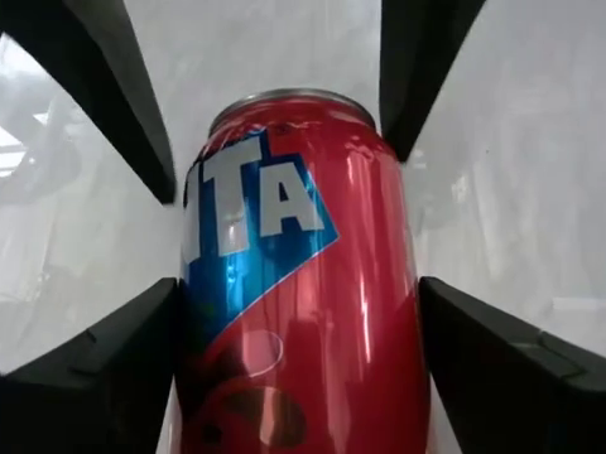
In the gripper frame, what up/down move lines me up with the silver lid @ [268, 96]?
Up 50 millimeters.
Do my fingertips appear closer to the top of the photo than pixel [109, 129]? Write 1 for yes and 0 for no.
0.
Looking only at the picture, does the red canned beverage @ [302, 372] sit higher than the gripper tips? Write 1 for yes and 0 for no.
0.
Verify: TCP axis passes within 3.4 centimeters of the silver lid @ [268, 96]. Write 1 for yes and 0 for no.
0
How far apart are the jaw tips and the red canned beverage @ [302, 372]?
Approximately 35 millimeters.
